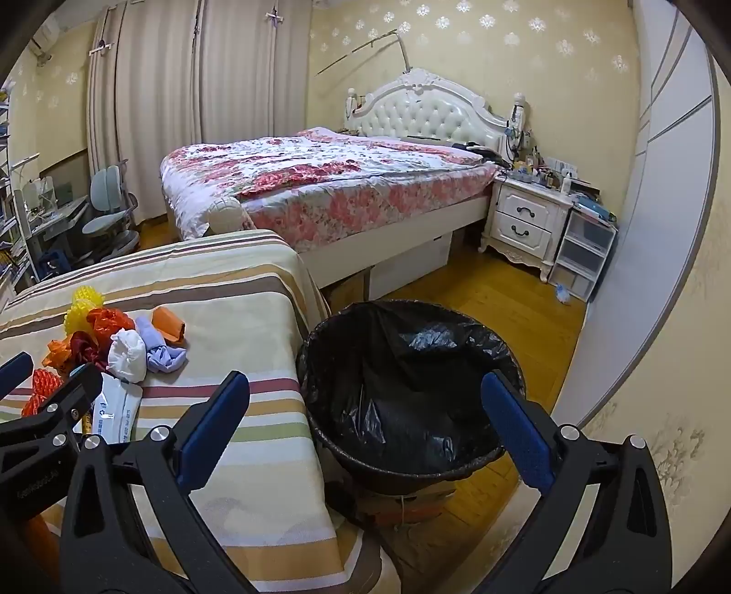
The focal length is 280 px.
the spot at pixel column 256, row 384 camera distance - 202 millimetres
the spot at pixel column 559, row 393 depth from viewpoint - 884 millimetres
nearest to cam (the spot at pixel column 471, row 231|the spot at pixel column 284, row 245) - The spot at pixel column 284, row 245
the spot at pixel column 470, row 411 depth value - 351 millimetres
lens-to-spot at pixel column 256, row 74 distance - 2126 millimetres
d(the spot at pixel column 470, row 411, the spot at pixel column 559, row 393) - 855 millimetres
